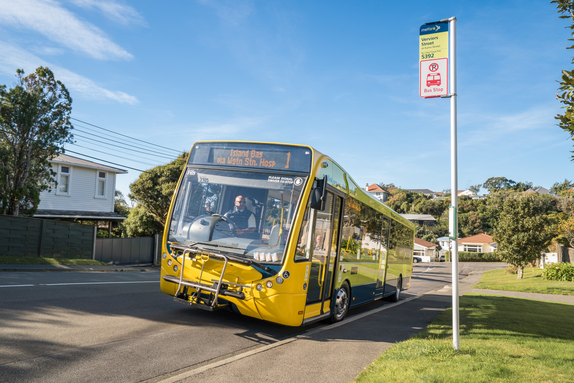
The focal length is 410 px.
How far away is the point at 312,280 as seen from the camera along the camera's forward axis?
23.1 ft

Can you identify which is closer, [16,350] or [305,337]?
[16,350]

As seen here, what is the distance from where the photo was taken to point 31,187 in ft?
63.5

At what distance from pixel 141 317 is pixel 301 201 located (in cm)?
352

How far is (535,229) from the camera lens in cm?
2917

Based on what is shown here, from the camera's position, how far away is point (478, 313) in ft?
35.2

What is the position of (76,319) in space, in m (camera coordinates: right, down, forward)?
(-3.41, 2.08, 6.59)

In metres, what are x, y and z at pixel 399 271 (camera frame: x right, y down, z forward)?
(4.11, 2.91, 14.85)

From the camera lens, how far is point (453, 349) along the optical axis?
19.7 ft

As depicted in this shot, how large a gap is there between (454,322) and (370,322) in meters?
3.37

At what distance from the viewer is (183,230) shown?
723cm

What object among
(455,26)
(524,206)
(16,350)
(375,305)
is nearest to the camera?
(16,350)

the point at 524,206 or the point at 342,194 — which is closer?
the point at 342,194

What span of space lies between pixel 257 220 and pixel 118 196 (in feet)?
214

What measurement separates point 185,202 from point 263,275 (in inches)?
85.2

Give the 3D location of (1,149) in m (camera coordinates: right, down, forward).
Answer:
(-12.45, -1.82, 17.73)

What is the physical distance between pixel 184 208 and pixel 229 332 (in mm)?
2327

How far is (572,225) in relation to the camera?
3347 cm

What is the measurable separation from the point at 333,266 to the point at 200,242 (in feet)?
8.73

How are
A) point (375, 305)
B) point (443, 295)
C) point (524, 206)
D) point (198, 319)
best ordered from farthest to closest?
point (524, 206)
point (443, 295)
point (375, 305)
point (198, 319)

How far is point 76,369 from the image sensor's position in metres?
4.47

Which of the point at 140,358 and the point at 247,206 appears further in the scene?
the point at 247,206

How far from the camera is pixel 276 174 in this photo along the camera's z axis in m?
6.97
